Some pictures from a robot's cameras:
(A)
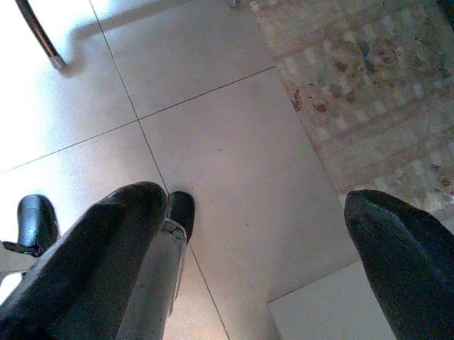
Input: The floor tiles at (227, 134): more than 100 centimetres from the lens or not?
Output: No
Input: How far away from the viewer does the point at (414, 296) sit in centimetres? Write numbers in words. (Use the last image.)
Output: Seven centimetres
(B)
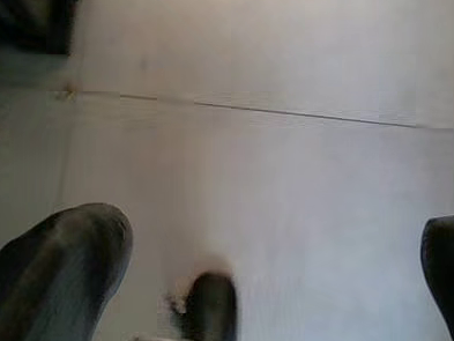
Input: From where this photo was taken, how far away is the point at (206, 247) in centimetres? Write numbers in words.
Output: Sixty-four centimetres
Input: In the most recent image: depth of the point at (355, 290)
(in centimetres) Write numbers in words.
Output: Sixty-five centimetres
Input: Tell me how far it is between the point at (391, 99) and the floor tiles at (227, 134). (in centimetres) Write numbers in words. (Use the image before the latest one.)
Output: Forty-two centimetres
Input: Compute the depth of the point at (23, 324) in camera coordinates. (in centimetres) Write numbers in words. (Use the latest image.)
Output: Six centimetres
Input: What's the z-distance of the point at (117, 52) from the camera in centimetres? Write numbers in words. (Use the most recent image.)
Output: Sixty-eight centimetres
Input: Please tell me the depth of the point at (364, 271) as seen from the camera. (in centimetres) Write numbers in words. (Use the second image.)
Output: Sixty-five centimetres
